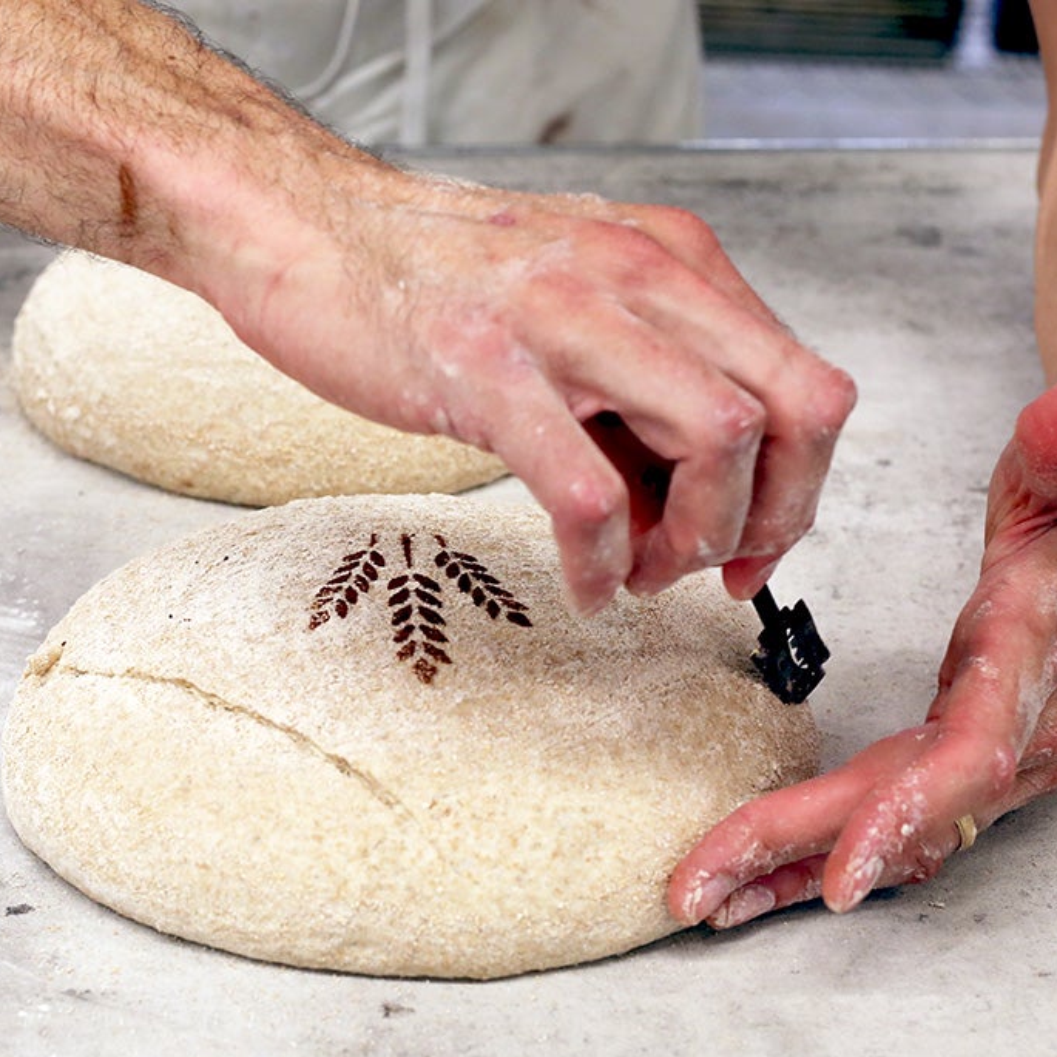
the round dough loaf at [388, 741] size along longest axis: 10.4 inches
